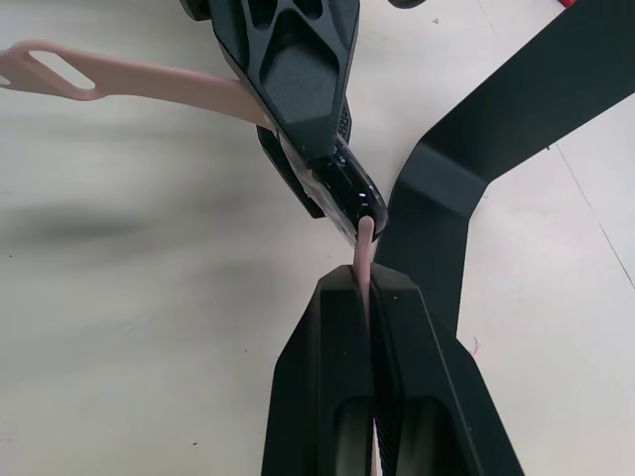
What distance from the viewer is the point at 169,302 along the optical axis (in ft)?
0.501

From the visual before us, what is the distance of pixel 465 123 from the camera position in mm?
206

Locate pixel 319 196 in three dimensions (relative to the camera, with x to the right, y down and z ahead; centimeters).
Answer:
(0.0, -0.9, 9.3)

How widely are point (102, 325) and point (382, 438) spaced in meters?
0.118

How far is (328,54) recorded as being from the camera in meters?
0.077

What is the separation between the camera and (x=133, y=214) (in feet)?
0.527

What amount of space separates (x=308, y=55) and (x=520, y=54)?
0.134 metres

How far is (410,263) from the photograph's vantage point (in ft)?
0.666

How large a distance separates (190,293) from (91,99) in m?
0.078

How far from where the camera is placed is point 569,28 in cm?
15.1

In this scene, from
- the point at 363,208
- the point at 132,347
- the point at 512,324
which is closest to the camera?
the point at 363,208

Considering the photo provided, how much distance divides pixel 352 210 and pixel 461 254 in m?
0.153

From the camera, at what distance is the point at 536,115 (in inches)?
7.43

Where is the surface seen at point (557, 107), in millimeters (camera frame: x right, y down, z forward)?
(112, -59, 181)

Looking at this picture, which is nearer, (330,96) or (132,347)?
(330,96)

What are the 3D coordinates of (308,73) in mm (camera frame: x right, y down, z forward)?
(-2, -32, 77)

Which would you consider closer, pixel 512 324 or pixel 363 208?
pixel 363 208

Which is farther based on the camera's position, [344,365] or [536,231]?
[536,231]

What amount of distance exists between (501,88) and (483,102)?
11 mm

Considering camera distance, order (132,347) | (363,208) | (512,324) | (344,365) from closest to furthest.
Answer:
(344,365) → (363,208) → (132,347) → (512,324)

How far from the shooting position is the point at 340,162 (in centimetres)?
8.5

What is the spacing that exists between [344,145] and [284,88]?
0.73 inches

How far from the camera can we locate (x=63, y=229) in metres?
0.149
